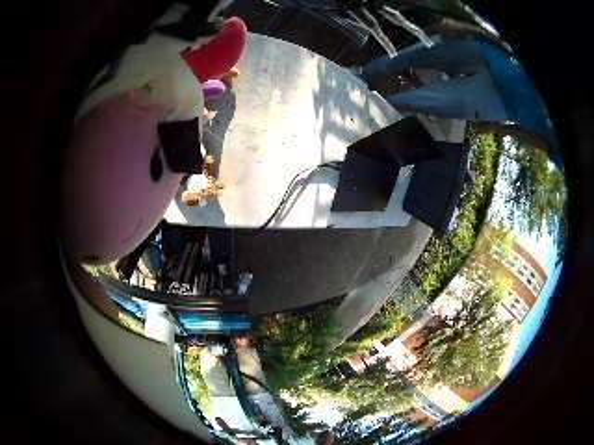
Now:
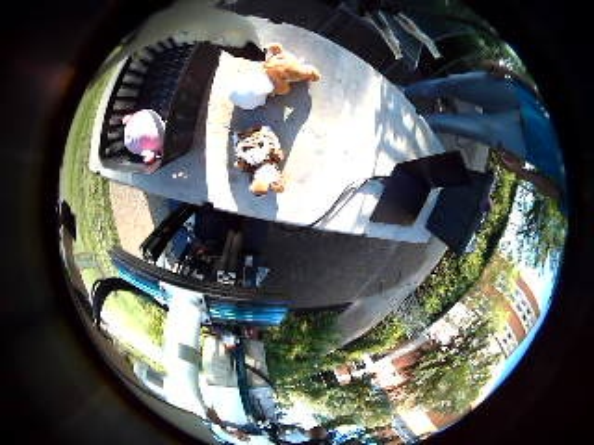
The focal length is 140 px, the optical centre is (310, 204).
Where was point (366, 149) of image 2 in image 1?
[308, 135]
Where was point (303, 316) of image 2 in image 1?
[300, 314]
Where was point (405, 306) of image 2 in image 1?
[403, 288]
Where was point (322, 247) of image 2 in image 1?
[302, 245]
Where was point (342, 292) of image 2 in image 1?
[334, 284]
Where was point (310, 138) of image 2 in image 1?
[241, 136]
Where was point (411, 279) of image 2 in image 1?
[403, 260]
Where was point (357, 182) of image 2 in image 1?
[304, 173]
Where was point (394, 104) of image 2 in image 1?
[337, 82]
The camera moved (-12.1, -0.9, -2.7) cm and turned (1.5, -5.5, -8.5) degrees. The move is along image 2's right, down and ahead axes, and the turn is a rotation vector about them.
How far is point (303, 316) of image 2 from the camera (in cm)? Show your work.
Same point in image 1: (300, 314)
Lens distortion: too large to triangulate
Depth ≈ 165.2 cm
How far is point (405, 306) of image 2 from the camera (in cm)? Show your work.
Same point in image 1: (403, 288)
Lens distortion: too large to triangulate
Depth ≈ 280.6 cm
